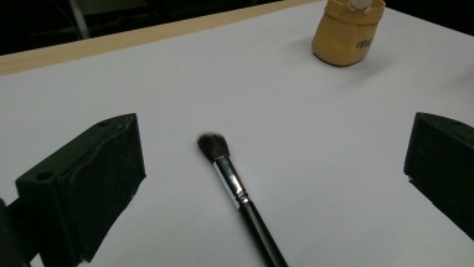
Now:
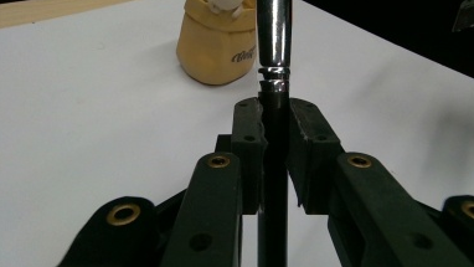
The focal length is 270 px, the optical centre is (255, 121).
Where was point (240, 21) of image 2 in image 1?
[367, 17]
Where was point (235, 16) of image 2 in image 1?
[365, 13]
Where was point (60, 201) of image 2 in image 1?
[265, 117]
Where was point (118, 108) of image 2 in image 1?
[281, 75]
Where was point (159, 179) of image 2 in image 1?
[318, 113]
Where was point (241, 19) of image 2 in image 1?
[368, 15]
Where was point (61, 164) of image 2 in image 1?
[259, 100]
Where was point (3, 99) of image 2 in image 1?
[216, 67]
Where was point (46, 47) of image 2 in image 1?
[227, 41]
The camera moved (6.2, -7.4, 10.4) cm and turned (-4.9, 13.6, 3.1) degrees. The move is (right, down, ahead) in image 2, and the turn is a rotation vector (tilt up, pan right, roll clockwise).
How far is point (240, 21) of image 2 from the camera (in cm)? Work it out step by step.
In image 1: (367, 17)
Lens distortion: small
Corrected for the turn = (367, 17) rotated by (4.9, -13.6, -3.1) degrees = (294, -7)
Shift in x = 294 - 240 = 54 px
Pixels from centre = 294 - 255 = 39 px
Depth = (focal length · move right - pixels from centre · move ahead) / shift = (270 · 6.2 - 39 · 10.4) / 54 = (1674 - 405.6) / 54 = 1268.4 / 54 = 23.5 cm
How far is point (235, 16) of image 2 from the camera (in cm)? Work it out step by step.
In image 1: (365, 13)
Lens distortion: small
Corrected for the turn = (365, 13) rotated by (4.9, -13.6, -3.1) degrees = (292, -11)
Shift in x = 292 - 235 = 57 px
Pixels from centre = 292 - 255 = 37 px
Depth = (focal length · move right - pixels from centre · move ahead) / shift = (270 · 6.2 - 37 · 10.4) / 57 = (1674 - 384.8) / 57 = 1289.2 / 57 = 22.6 cm
